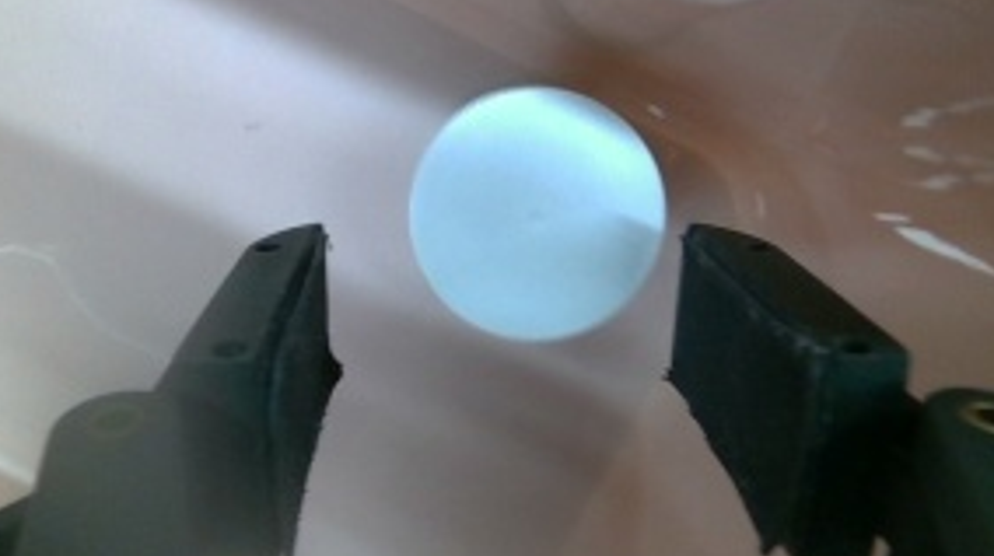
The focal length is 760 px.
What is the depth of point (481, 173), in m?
0.116
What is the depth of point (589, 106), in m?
0.114
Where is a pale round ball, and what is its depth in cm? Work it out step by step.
Location: (537, 236)
Endpoints: (411, 215), (663, 215)
Span in pixels = 663 - 411 = 252 px
Physical span ~ 3.8 cm
Depth = focal length * physical span / span in pixels = 760 * 3.8 / 252 = 11.5 cm
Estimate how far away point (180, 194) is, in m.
0.174
